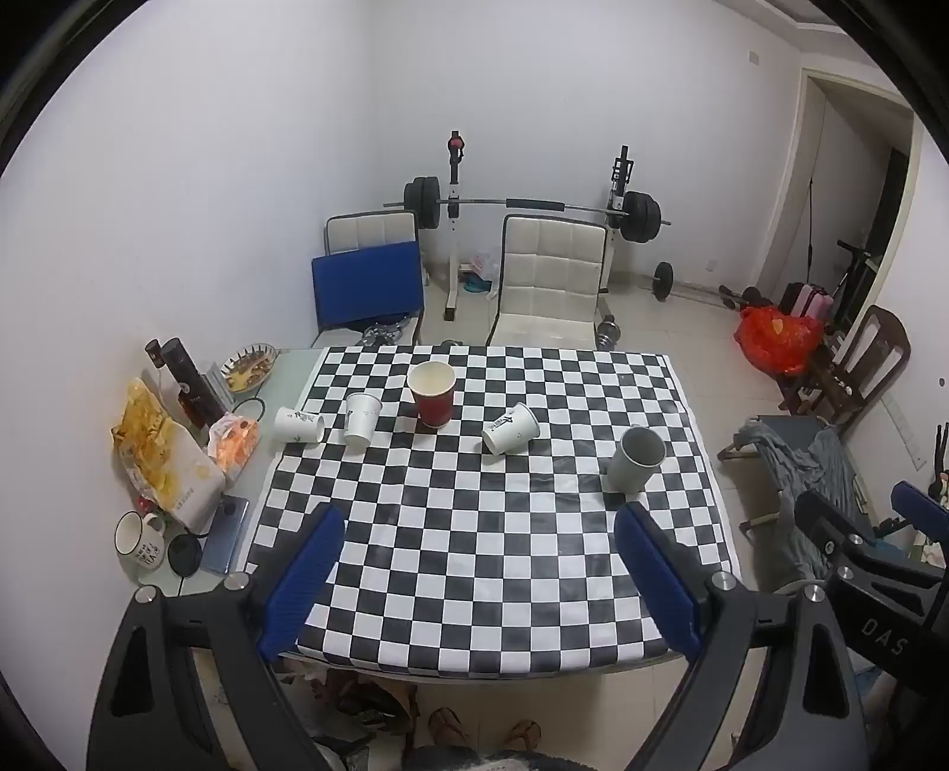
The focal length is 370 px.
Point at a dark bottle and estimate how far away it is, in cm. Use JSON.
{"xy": [190, 382], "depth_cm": 54.9}
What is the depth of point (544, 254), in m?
1.286
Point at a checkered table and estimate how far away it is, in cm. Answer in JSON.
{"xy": [474, 563], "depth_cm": 52.2}
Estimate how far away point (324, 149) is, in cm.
114.7
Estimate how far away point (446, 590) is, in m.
0.493
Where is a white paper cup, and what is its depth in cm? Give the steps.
Position in the image: (510, 428)
Endpoints: (485, 446), (534, 416)
Size in pixels = √((534 - 485)² + (446 - 416)²) = 57 px
Real size ≈ 10.2 cm
Distance from the camera = focal length × real size / size in pixels = 370 × 10.2 / 57 = 66.2 cm
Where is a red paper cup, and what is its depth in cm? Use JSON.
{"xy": [432, 394], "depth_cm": 61.6}
